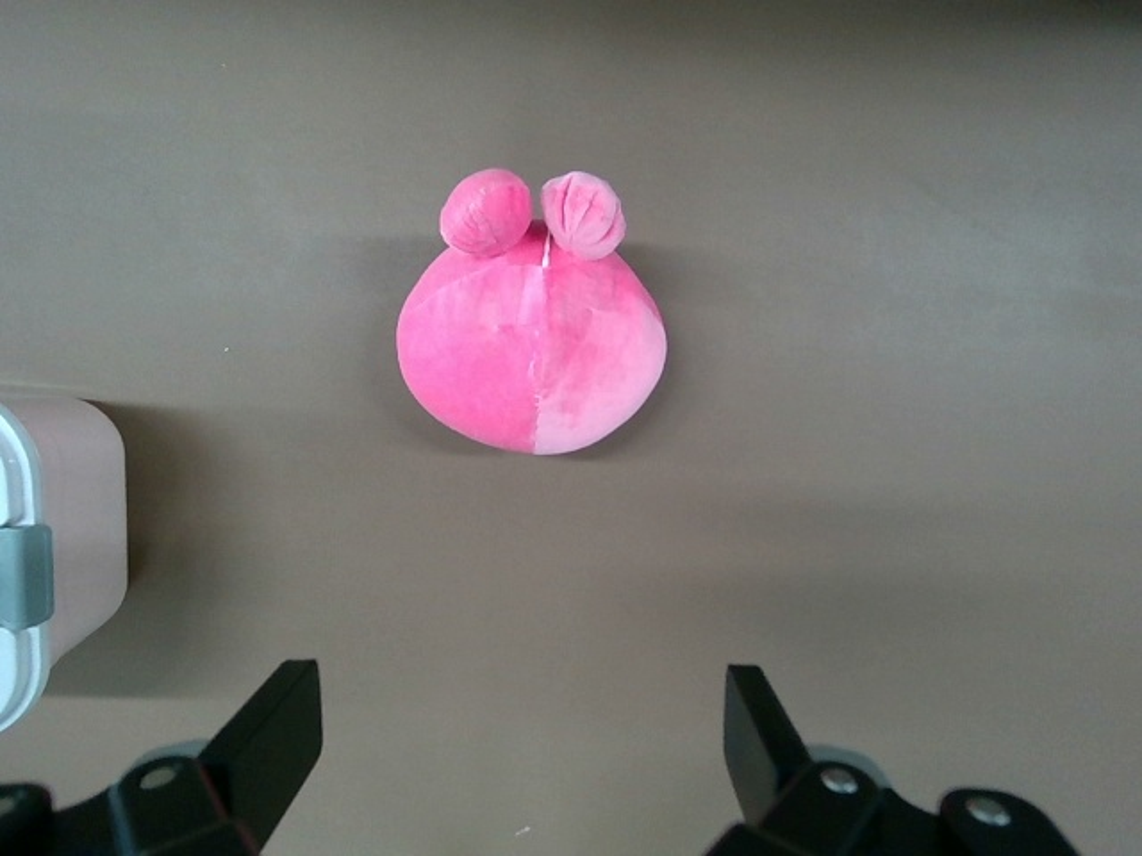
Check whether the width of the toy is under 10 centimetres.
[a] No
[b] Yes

a

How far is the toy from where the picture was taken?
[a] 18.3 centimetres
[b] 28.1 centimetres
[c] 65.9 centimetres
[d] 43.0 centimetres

d

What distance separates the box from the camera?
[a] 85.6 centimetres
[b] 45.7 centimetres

b

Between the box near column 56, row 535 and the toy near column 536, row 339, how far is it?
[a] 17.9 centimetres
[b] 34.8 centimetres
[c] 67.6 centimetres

b

